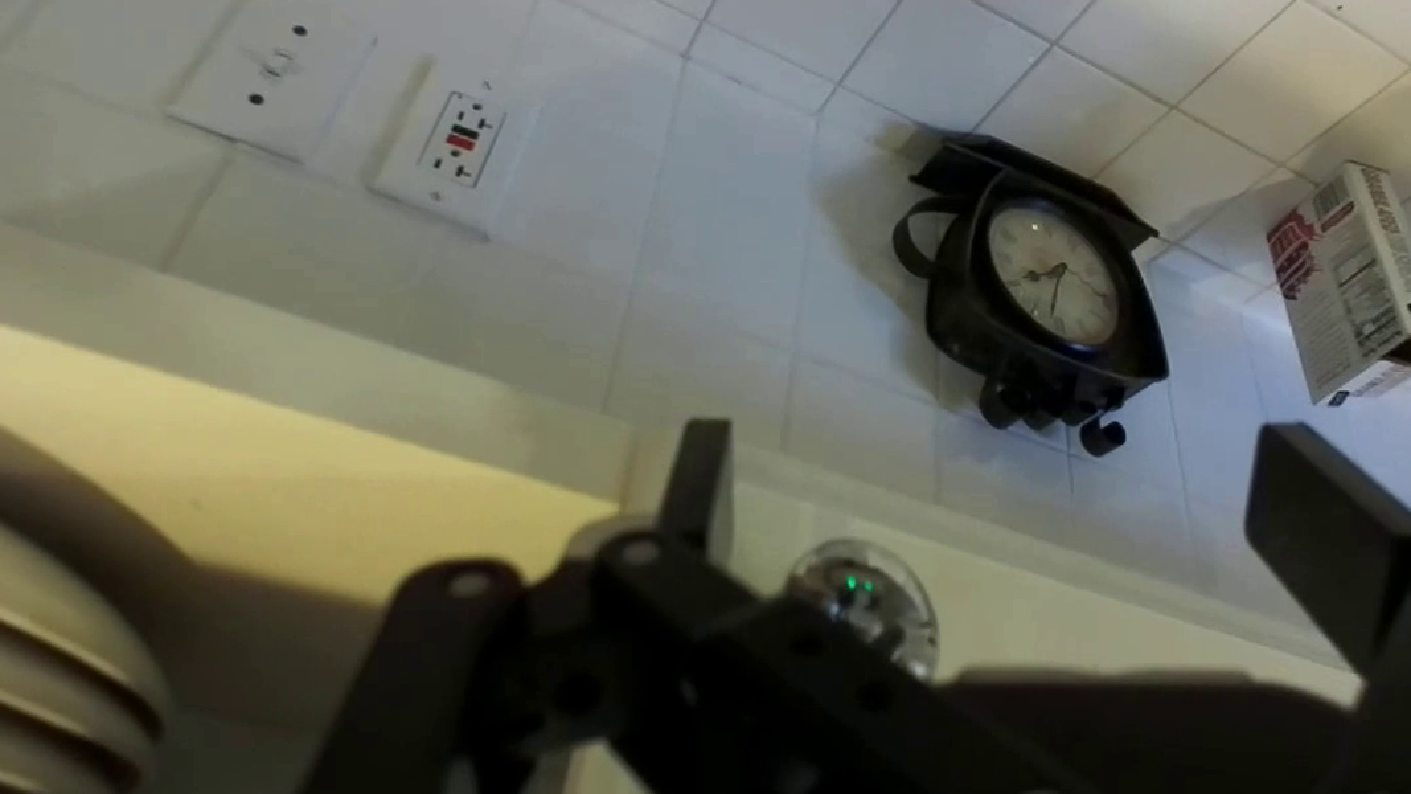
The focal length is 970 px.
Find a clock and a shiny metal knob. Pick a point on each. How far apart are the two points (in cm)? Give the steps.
Clock: pixel (1040, 306), depth ≈ 68.1 cm
Shiny metal knob: pixel (845, 590), depth ≈ 17.2 cm
Gap across the image ≈ 17.1 cm
Depth gap = 68.1 - 17.2 = 50.9 cm
Straight-line distance = √(gap across the image² + depth gap²) = √(17.1² + 50.9²) = 53.7 cm
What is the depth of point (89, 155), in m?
0.473
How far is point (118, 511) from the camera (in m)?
0.220
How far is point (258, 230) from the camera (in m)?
0.491
